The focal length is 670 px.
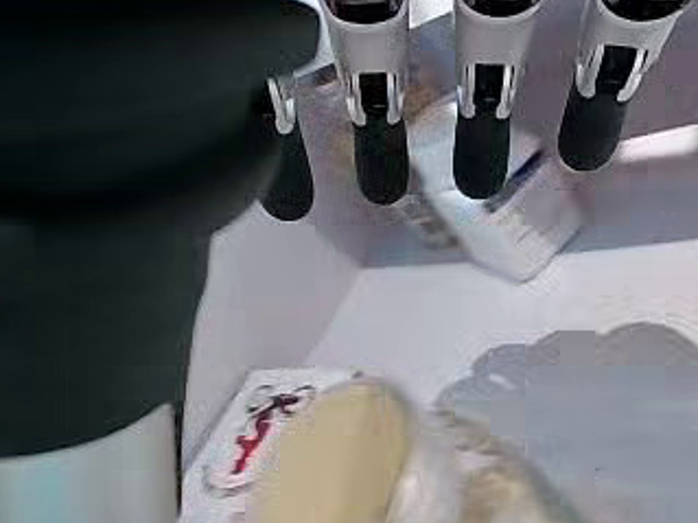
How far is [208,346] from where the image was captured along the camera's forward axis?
0.999 ft

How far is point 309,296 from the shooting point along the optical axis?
1.079 ft

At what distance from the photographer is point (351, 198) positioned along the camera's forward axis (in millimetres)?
345

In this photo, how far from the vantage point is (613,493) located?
0.593 feet

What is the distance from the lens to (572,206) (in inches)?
10.30

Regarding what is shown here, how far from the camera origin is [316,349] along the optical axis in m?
0.322

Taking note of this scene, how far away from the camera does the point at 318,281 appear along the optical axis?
332 millimetres

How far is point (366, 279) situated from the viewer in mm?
334
